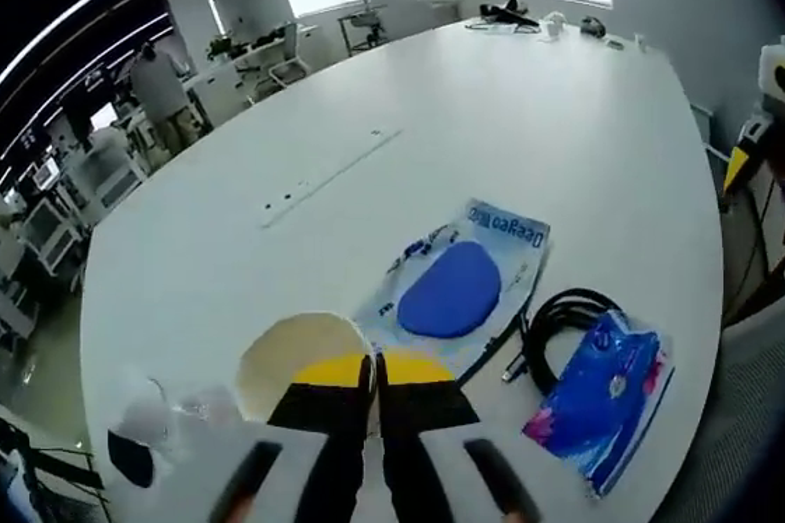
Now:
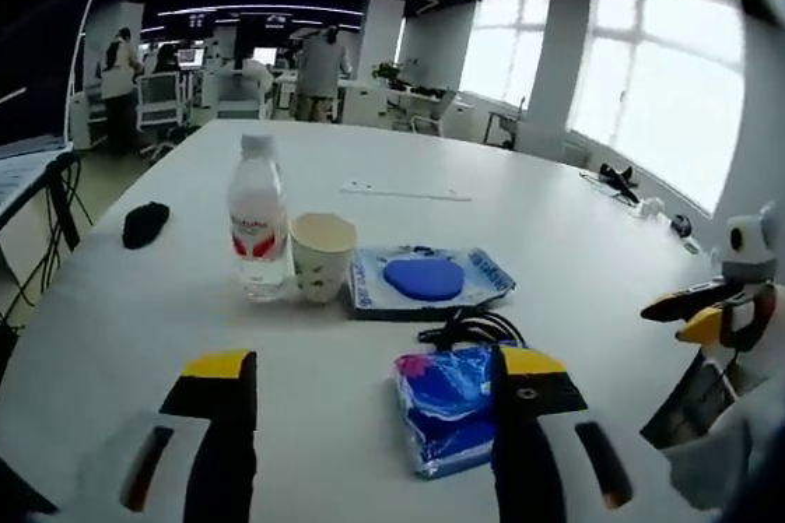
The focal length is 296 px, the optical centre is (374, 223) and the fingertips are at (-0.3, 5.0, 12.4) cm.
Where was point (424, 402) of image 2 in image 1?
[592, 450]
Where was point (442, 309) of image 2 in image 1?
[505, 326]
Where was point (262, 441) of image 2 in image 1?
out of view
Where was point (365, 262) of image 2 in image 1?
[372, 330]
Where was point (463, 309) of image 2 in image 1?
[525, 306]
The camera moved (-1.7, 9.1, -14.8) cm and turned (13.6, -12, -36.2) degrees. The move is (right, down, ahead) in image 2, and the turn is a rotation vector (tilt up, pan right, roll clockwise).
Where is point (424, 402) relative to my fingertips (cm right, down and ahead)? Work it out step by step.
In image 1: (592, 450)
Lens distortion: too large to triangulate
Depth by eye ≈ 19.3 cm
Right of the camera ≈ 3.8 cm
Down from the camera ≈ 13.7 cm
Offset = (right, down, depth) - fingertips = (3.8, 13.7, 19.3) - (-0.3, 5.0, 12.4) = (4.1, 8.7, 6.9) cm
Between the fingers? no
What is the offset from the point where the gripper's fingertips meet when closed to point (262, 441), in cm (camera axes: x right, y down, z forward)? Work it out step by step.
In image 1: out of view, so can't triangulate
Depth by eye ≈ 16.6 cm
Right of the camera ≈ -8.5 cm
Down from the camera ≈ 16.5 cm
Offset = (right, down, depth) - fingertips = (-8.5, 16.5, 16.6) - (-0.3, 5.0, 12.4) = (-8.2, 11.5, 4.2) cm
Between the fingers? no
